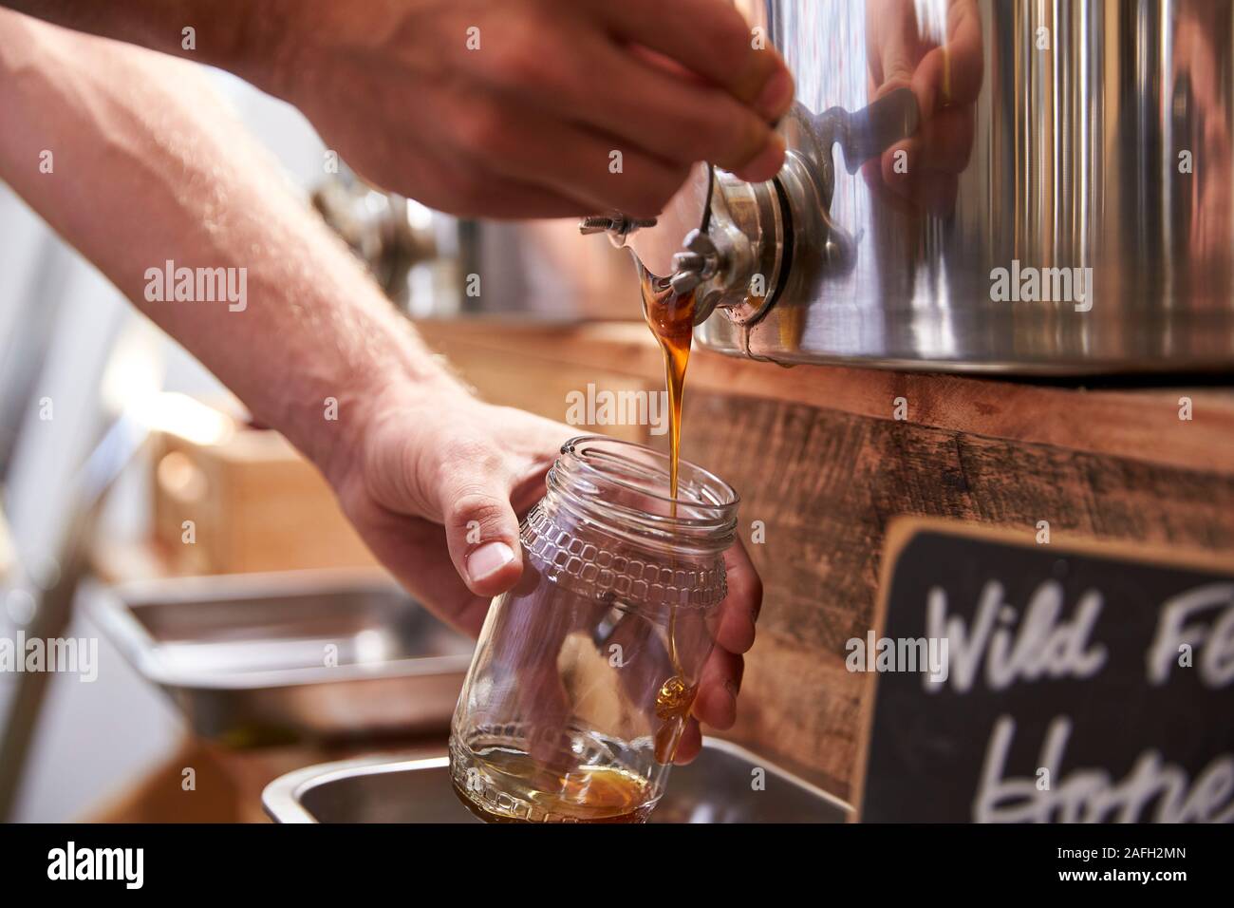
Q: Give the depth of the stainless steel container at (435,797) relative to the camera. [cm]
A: The stainless steel container at (435,797) sits about 76.6cm away.
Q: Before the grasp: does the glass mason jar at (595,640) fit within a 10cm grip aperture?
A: yes
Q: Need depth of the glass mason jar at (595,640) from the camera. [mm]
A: It's roughly 688mm from the lens.
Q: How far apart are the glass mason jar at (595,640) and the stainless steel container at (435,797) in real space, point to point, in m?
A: It's about 0.122m.
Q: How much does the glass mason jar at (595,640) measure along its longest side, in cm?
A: My estimate is 13.7cm.
